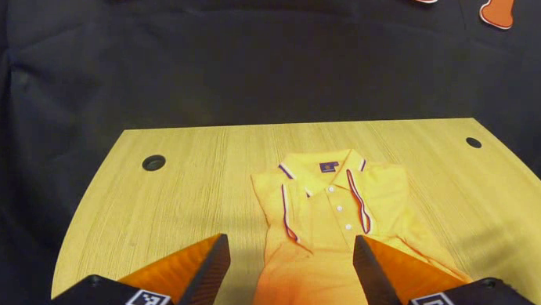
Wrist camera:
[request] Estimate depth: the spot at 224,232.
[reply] 38.4 cm
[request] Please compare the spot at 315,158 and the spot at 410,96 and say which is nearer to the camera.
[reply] The spot at 315,158
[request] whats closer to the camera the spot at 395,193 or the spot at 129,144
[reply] The spot at 395,193
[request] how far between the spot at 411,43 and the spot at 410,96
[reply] 18.0 cm
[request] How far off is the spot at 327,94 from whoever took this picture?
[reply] 59.4 cm
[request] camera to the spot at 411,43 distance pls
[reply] 48.4 cm
